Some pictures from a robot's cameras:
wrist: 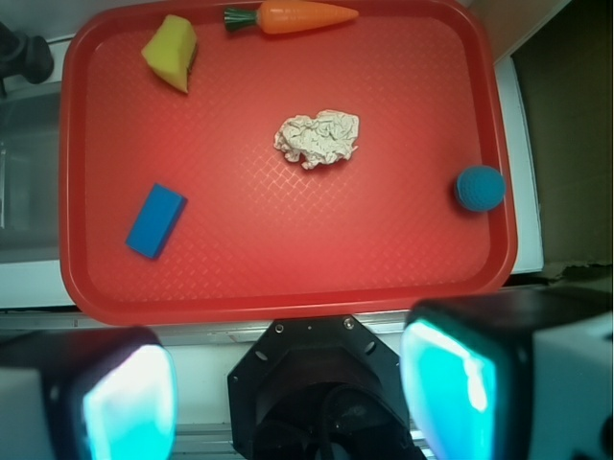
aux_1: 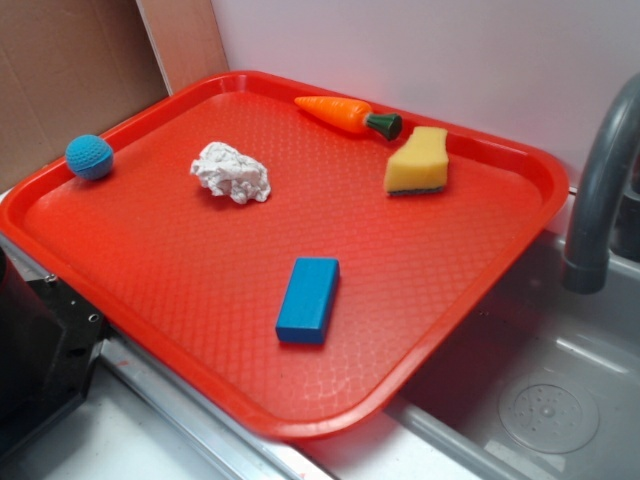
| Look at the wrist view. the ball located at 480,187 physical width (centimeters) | 4.1 |
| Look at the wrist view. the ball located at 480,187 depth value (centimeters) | 25.5 |
